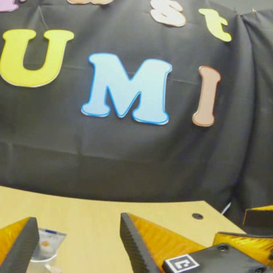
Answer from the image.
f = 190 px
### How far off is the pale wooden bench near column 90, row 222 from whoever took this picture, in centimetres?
about 59.5 centimetres

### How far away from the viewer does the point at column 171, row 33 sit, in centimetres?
about 84.7 centimetres

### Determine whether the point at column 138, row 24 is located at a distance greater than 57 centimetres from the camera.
yes

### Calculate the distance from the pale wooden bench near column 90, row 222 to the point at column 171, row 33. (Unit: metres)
about 1.040 metres

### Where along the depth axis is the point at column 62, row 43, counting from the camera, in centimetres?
about 72.0 centimetres

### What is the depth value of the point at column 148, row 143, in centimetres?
about 86.3 centimetres

